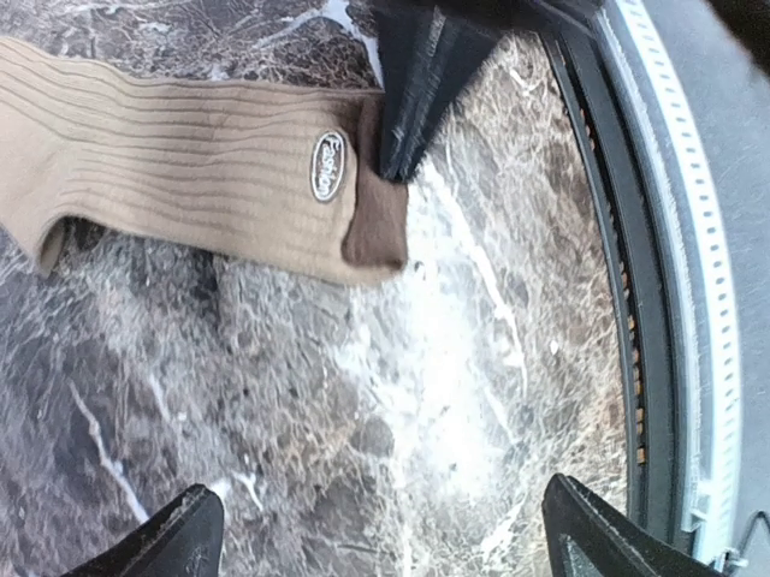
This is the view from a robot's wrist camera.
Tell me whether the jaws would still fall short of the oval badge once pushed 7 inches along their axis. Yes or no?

No.

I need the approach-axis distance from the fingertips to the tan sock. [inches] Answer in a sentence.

In the pointing direction, the distance still to close between the jaws and the tan sock is 3.6 inches.

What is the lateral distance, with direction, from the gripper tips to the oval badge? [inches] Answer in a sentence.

Measured sideways from the fingers, the position of the oval badge is 0.8 inches left.

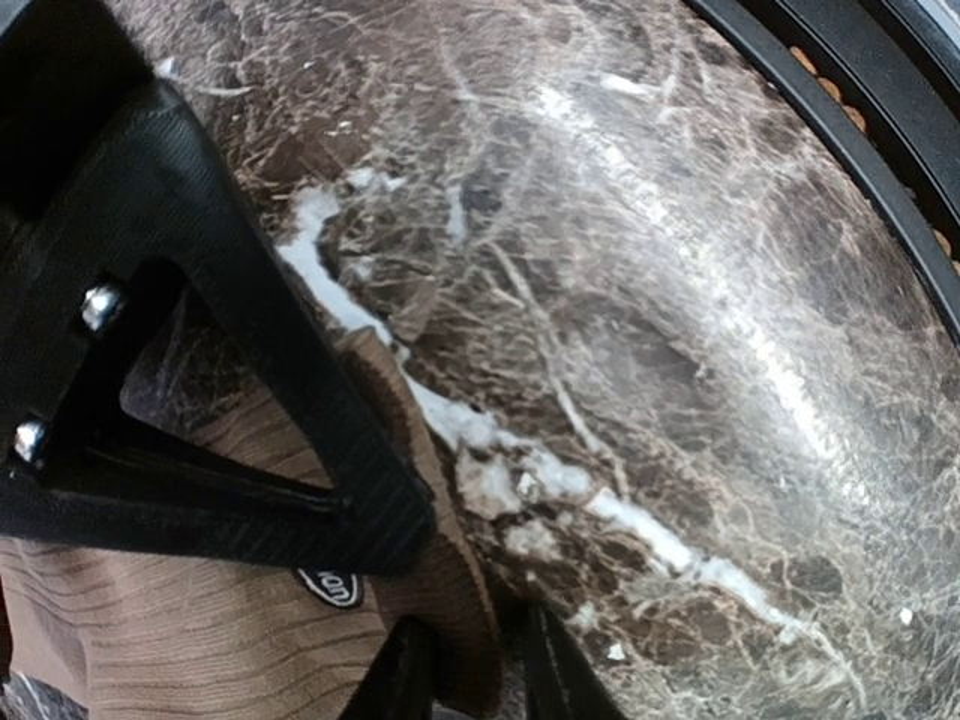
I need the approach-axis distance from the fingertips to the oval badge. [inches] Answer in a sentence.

In the pointing direction, the distance still to close between the jaws and the oval badge is 0.3 inches.

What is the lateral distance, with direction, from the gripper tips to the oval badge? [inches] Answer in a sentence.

Measured sideways from the fingers, the position of the oval badge is 1.2 inches left.

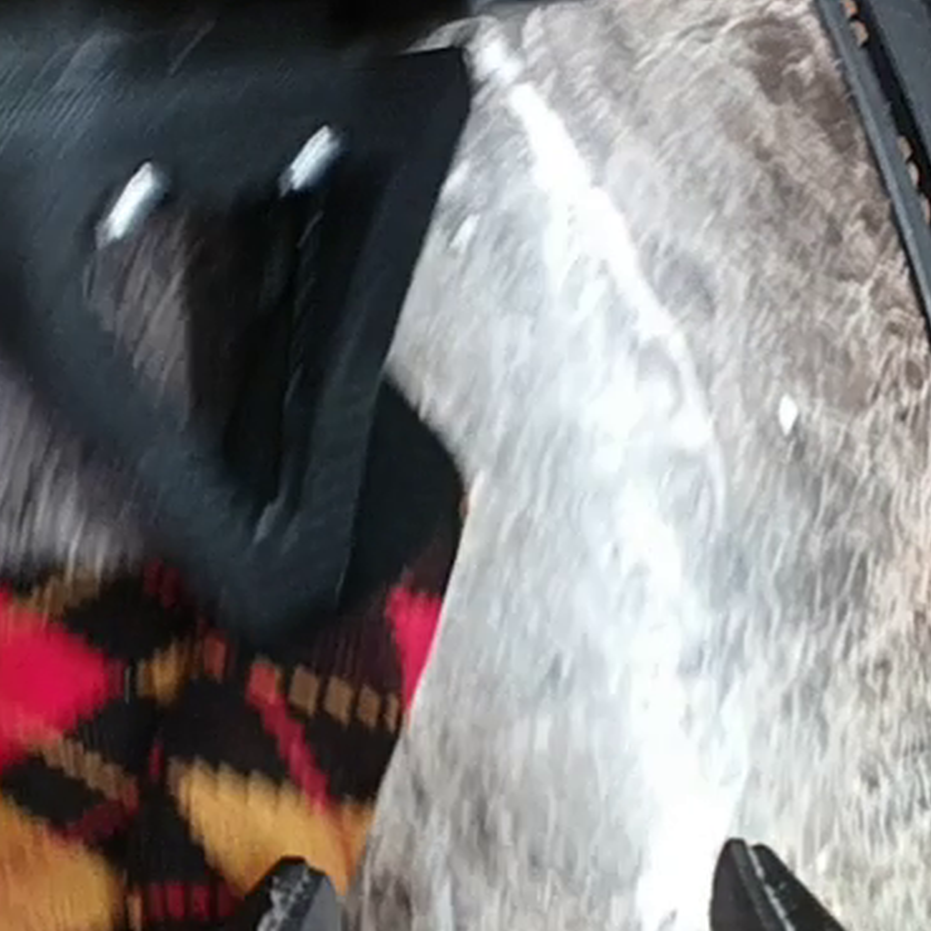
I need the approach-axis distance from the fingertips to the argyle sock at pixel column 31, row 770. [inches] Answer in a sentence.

In the pointing direction, the distance still to close between the jaws and the argyle sock at pixel column 31, row 770 is 0.8 inches.

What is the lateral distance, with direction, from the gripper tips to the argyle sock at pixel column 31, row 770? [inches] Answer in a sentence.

Measured sideways from the fingers, the position of the argyle sock at pixel column 31, row 770 is 3.0 inches left.

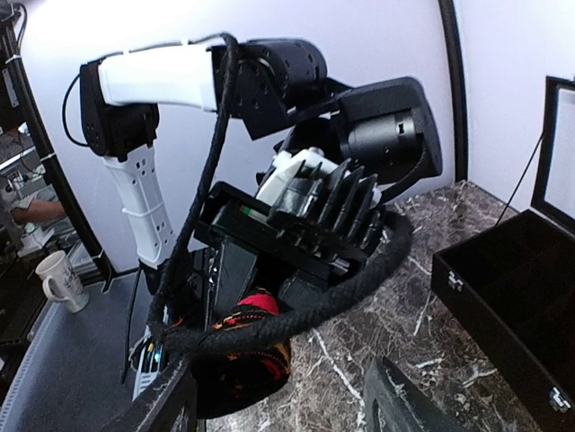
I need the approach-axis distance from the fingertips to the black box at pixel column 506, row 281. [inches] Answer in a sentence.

In the pointing direction, the distance still to close between the jaws and the black box at pixel column 506, row 281 is 8.9 inches.

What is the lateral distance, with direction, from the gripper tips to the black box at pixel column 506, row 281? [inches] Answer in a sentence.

Measured sideways from the fingers, the position of the black box at pixel column 506, row 281 is 13.2 inches right.

